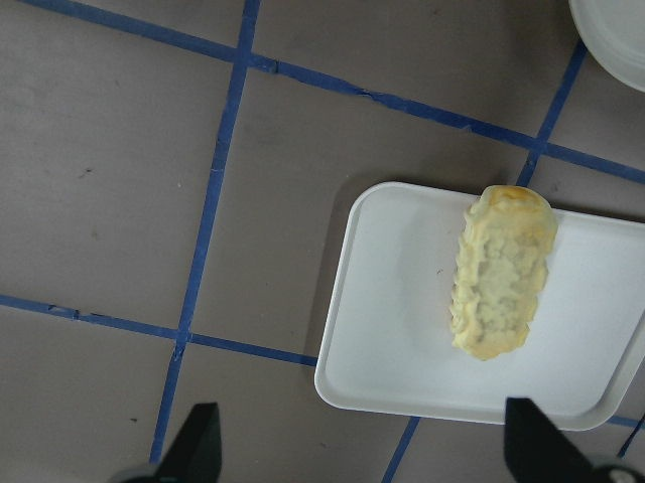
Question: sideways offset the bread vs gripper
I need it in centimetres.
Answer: Right 12.0 cm.

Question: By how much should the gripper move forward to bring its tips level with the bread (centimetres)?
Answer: 18.5 cm.

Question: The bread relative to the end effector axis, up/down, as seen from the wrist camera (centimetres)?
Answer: Up 4.1 cm.

